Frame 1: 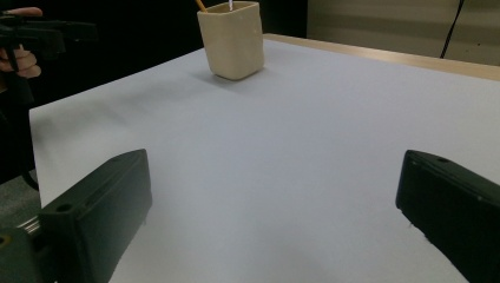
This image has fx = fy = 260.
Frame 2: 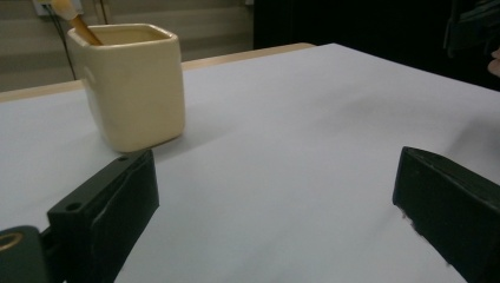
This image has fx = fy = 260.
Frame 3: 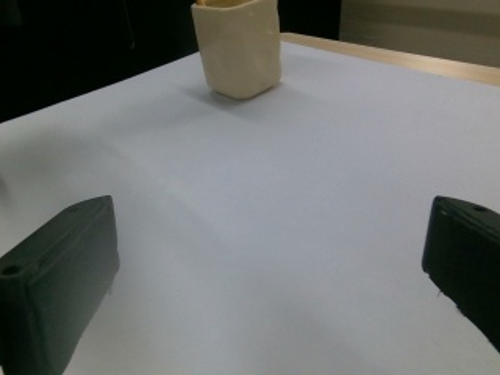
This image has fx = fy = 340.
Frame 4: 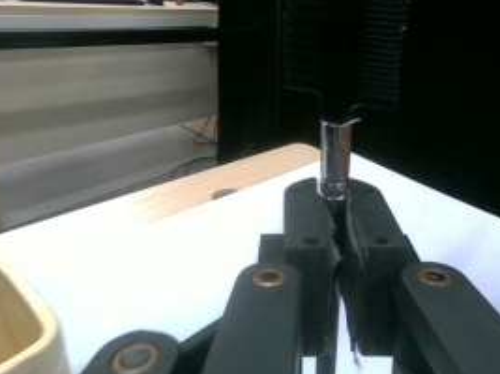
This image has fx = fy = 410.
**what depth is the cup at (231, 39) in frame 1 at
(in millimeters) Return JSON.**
{"estimate_mm": 395}

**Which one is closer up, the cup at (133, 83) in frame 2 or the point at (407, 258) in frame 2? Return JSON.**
{"estimate": "point at (407, 258) in frame 2"}

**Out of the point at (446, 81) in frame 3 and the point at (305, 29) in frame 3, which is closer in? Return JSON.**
{"estimate": "point at (446, 81) in frame 3"}

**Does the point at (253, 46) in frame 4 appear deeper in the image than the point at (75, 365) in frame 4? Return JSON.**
{"estimate": true}

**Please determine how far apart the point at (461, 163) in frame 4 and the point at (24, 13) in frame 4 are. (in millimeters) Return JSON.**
{"estimate_mm": 1344}

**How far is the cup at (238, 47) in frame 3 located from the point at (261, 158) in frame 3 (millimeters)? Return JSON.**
{"estimate_mm": 145}

